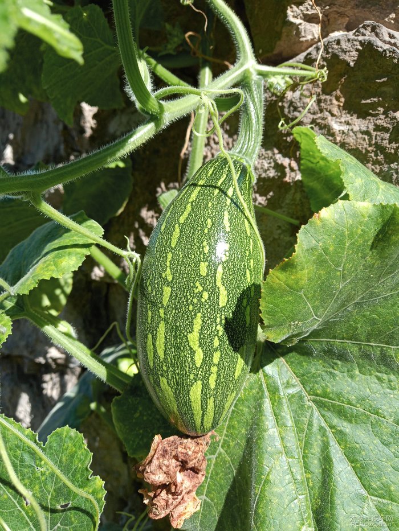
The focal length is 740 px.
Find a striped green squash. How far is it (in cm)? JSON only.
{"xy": [200, 299], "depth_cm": 48.2}
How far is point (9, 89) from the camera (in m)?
0.74
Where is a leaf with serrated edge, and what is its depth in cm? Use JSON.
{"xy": [88, 74], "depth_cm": 66.7}
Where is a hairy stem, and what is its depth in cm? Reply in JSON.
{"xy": [203, 116], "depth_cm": 62.7}
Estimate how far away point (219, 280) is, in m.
0.48
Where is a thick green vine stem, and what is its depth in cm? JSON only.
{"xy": [77, 348], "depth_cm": 58.5}
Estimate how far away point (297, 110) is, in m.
0.64
